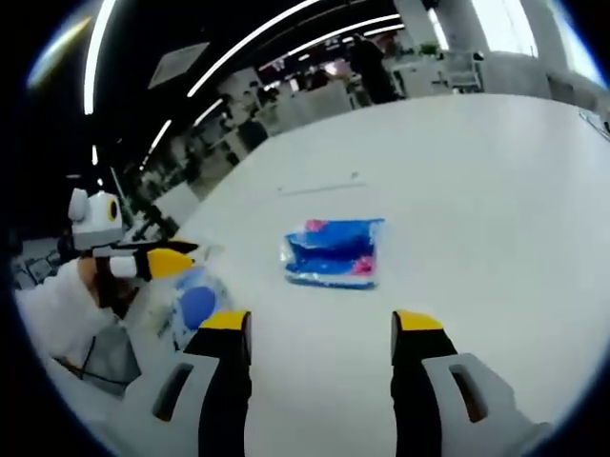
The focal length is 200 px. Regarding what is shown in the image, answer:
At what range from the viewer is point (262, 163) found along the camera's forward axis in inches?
30.02

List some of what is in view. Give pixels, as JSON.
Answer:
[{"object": "white sleeve", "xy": [52, 309]}, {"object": "white worktop", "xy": [496, 190]}]

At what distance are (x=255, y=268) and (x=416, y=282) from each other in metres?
0.249

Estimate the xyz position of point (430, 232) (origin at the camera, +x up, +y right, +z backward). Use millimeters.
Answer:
(-14, 148, -232)

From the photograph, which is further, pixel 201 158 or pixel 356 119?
pixel 201 158

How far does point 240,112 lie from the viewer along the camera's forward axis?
9.864 ft

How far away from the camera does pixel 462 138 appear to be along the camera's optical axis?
337 millimetres

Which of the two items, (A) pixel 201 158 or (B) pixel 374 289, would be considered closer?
(B) pixel 374 289

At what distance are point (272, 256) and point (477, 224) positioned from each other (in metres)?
0.316

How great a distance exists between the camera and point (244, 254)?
371 mm

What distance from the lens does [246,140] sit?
11.306 feet

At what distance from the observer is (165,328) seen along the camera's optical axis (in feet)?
0.992

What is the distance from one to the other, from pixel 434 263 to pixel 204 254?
19.06 inches

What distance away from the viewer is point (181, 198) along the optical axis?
71.02 inches

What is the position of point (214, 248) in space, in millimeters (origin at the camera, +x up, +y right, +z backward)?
(-63, -245, -443)

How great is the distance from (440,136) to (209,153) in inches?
190.20

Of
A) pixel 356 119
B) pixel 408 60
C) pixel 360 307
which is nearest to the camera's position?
pixel 360 307

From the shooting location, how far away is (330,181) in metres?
0.427
